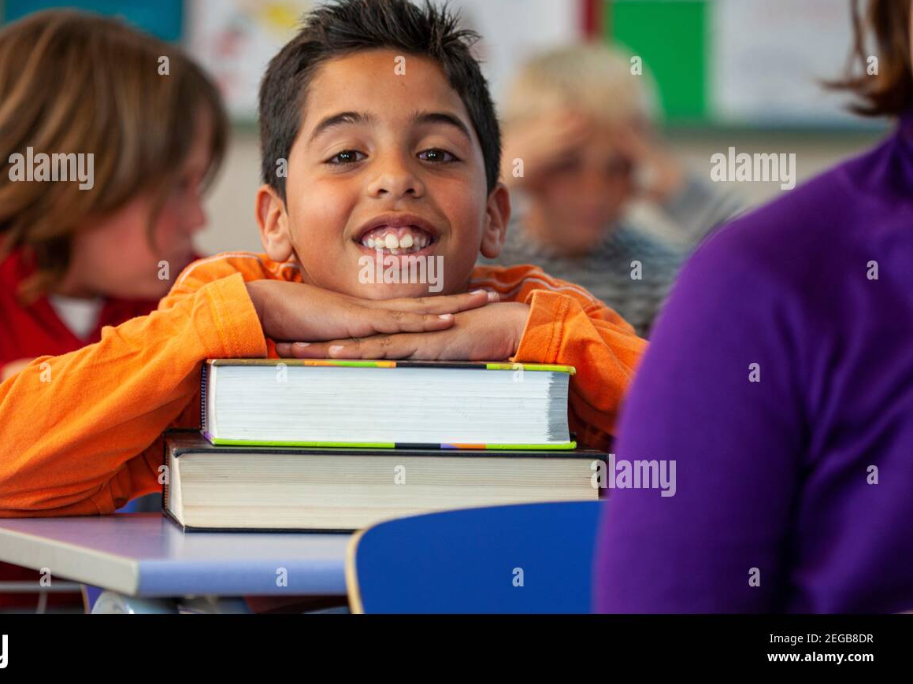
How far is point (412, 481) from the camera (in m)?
1.667
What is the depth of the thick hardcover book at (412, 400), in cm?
167.2
